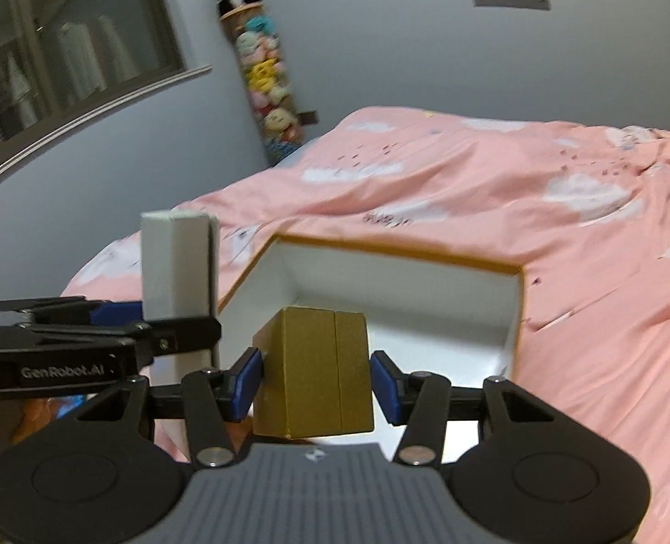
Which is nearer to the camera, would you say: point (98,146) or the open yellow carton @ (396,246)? open yellow carton @ (396,246)
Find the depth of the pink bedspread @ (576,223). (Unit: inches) 19.0
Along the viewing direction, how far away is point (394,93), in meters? 1.822
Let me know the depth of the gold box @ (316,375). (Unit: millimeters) 130
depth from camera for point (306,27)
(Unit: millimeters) 1690
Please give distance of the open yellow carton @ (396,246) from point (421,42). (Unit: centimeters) 176.0
